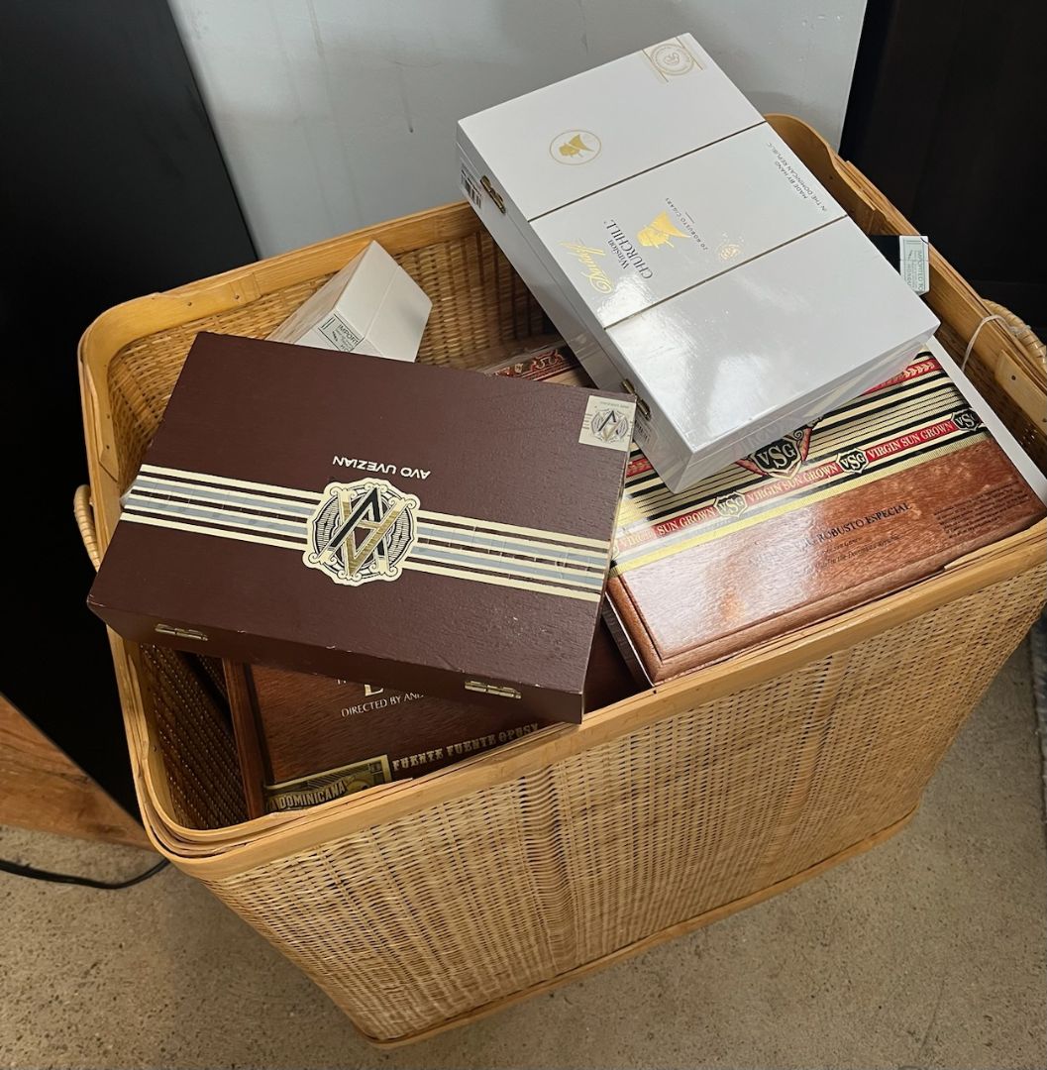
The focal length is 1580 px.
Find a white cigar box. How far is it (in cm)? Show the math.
Position in the image: (685, 256)
Opposite edges: (519, 98), (843, 400)
Span in pixels = √((843 - 519)² + (400 - 98)²) = 443 px
Real span ≈ 22.4 cm
Distance from the camera = focal length · real span / span in pixels = 1580 · 22.4 / 443 = 79.9 cm
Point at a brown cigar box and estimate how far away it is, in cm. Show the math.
Position in the image: (375, 522)
Opposite edges: (128, 500), (606, 544)
Span in pixels = √((606 - 128)² + (544 - 500)²) = 480 px
Real span ≈ 22.1 cm
Distance from the camera = focal length · real span / span in pixels = 1580 · 22.1 / 480 = 72.7 cm
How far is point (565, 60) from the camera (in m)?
0.963
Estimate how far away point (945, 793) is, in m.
1.062
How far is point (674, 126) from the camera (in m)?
0.839
